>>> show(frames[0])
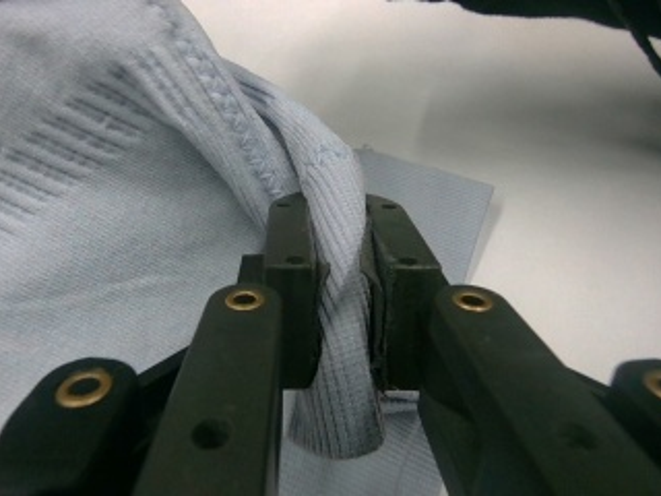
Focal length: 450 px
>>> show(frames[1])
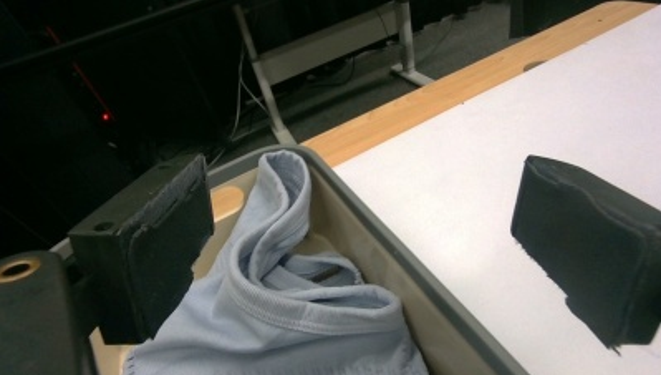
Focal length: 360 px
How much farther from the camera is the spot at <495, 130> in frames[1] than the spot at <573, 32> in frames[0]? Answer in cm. 8.6
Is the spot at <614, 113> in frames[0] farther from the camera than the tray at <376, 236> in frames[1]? yes
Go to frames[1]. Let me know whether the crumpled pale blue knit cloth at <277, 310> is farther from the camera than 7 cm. yes
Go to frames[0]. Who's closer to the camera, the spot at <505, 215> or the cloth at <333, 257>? cloth at <333, 257>
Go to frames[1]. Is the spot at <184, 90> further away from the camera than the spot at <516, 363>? yes
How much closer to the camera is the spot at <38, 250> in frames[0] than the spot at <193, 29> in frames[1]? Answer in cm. 131.1
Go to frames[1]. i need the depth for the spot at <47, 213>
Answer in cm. 108.3
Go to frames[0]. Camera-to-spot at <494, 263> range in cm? 18.3
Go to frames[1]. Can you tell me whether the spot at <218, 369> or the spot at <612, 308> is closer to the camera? spot at <612, 308>
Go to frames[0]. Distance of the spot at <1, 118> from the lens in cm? 13.1
